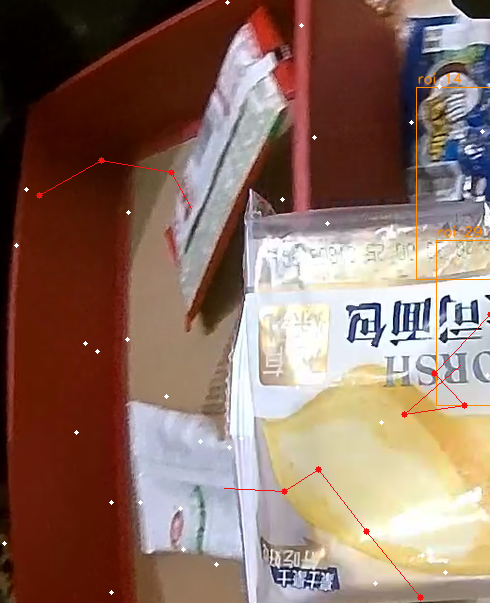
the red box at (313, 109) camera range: 21 centimeters
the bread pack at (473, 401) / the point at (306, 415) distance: 3 centimeters
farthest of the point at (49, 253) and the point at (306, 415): the point at (49, 253)
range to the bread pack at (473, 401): 12 centimeters
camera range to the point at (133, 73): 29 centimeters
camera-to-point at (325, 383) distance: 14 centimeters
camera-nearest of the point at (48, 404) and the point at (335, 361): the point at (335, 361)
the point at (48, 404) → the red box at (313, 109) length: 17 centimeters
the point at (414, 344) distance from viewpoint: 13 centimeters
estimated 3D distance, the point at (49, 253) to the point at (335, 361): 21 centimeters
